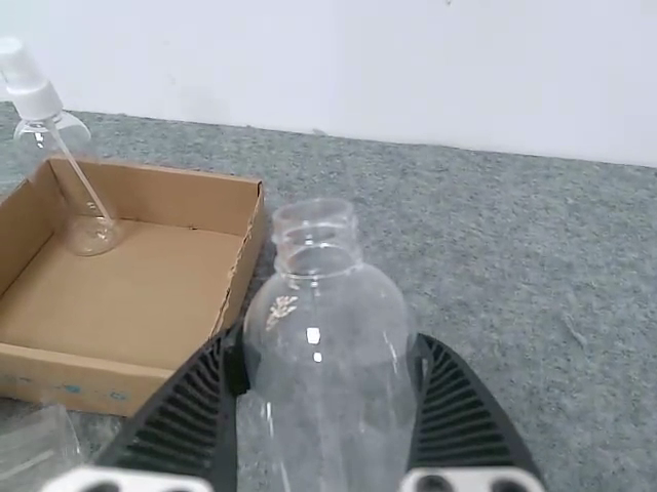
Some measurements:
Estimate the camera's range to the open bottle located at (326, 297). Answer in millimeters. Maybe 114 millimeters.
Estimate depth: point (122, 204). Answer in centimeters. Its depth is about 35 centimeters.
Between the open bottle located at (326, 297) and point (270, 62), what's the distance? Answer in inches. Just about 14 inches.
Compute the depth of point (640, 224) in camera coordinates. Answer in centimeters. Around 40 centimeters.
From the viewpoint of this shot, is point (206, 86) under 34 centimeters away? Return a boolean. false
